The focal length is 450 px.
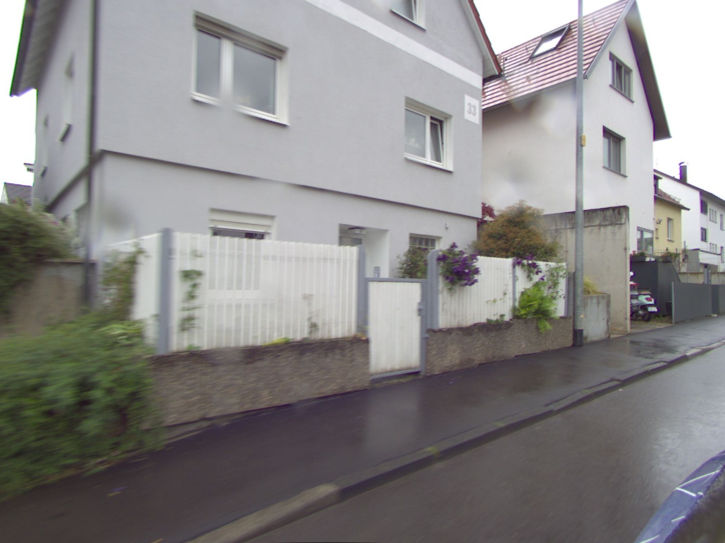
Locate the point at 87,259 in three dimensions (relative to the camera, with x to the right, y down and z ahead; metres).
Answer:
(-3.40, -0.14, 5.32)

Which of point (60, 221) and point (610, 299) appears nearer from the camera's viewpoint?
point (60, 221)

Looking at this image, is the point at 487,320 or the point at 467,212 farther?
the point at 467,212

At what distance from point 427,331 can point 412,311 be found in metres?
0.39

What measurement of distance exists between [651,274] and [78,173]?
15.7 m

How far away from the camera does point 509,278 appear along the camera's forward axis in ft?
24.3

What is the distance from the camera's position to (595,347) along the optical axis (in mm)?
8396

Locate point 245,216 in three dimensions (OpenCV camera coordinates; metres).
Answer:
(-1.79, -0.82, 6.76)

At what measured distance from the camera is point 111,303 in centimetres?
443

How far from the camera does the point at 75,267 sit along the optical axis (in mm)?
5479

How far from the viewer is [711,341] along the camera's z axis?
32.7ft

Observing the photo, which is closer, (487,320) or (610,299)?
(487,320)

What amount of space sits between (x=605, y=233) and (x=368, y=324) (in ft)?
27.2

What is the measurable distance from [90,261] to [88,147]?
1353 mm

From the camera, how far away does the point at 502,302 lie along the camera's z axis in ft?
23.9

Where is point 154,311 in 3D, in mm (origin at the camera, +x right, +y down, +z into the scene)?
(-2025, 373, 4239)

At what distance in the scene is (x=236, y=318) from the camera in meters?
4.17

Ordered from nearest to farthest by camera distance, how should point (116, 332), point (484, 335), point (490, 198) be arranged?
point (116, 332) < point (484, 335) < point (490, 198)

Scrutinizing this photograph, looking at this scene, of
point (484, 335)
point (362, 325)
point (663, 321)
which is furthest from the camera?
point (663, 321)

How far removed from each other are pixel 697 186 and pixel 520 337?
37461 mm

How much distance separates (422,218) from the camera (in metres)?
9.38

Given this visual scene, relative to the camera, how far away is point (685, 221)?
3011 centimetres

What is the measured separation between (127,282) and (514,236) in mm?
7833
